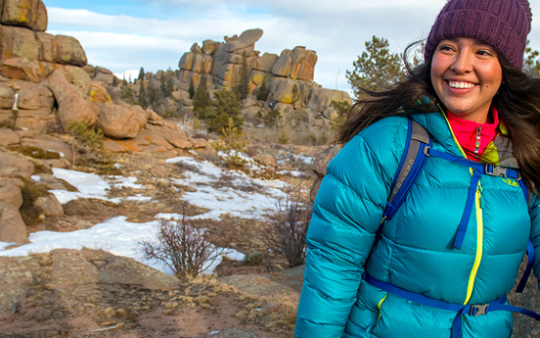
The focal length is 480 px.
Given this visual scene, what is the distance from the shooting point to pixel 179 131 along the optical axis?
2440cm

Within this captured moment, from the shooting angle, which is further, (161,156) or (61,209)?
(161,156)

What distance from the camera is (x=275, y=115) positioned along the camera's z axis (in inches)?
1679

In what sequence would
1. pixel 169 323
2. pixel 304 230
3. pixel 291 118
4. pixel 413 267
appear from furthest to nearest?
pixel 291 118 > pixel 304 230 > pixel 169 323 > pixel 413 267

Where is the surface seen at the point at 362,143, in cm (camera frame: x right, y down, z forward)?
(27, -7, 143)

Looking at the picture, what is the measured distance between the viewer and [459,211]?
1.35 metres

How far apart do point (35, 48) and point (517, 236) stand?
30.8 m

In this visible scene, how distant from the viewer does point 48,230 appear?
30.2 ft

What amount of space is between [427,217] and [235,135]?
2478 cm

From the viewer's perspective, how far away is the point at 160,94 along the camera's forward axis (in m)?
54.5

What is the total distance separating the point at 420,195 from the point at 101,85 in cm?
2726

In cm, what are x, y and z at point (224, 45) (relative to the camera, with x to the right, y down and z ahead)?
(-642, -1737, 6993)

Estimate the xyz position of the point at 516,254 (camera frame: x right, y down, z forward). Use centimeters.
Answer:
(73, 25, 142)

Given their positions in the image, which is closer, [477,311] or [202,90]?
[477,311]

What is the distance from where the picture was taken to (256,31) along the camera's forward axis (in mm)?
68250

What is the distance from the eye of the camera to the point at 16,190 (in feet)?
32.2

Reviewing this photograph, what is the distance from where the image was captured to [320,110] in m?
59.4

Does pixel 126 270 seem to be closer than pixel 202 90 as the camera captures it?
Yes

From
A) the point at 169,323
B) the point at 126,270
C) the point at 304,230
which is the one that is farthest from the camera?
the point at 304,230

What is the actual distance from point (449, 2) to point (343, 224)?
865mm

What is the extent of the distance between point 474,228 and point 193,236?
6.75 meters

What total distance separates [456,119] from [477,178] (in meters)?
0.24

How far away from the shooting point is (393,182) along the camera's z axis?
1.39 m
